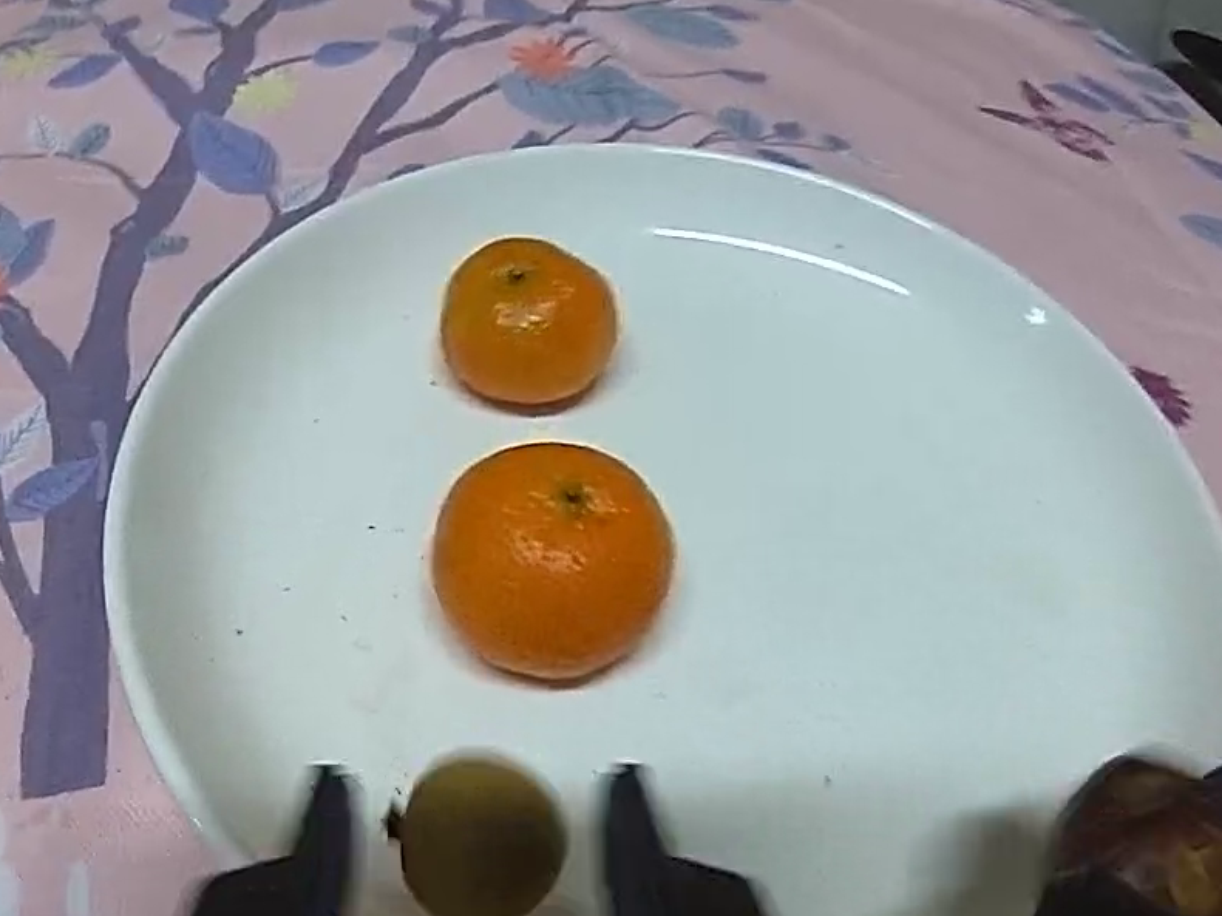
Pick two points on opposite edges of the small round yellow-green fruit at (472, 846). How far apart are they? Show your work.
Physical size ≈ 2.5 cm
Endpoints: (419, 900), (537, 782)
Size in pixels = √((537 − 419)² + (900 − 782)²) = 167 px
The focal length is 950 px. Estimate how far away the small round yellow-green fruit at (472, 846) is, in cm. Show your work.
Distance = focal length × physical size / size in pixels = 950 × 2.5 / 167 = 14.2 cm
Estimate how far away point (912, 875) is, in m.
0.16
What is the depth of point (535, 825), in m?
0.13
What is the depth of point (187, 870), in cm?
16.4
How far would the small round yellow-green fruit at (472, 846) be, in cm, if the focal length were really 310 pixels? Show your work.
Distance = focal length × physical size / size in pixels = 310 × 2.5 / 167 = 4.6 cm
